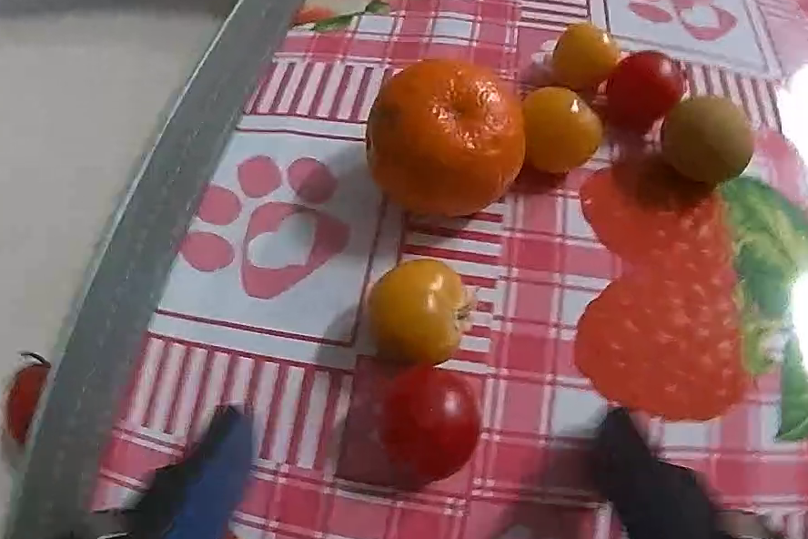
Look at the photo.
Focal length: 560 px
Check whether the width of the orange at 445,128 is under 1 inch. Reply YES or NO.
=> NO
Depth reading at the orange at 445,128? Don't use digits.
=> Five inches
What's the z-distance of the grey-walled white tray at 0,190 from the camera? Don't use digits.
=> Six inches
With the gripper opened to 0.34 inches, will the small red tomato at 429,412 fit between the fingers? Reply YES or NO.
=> NO
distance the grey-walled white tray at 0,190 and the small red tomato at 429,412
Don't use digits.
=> Six inches
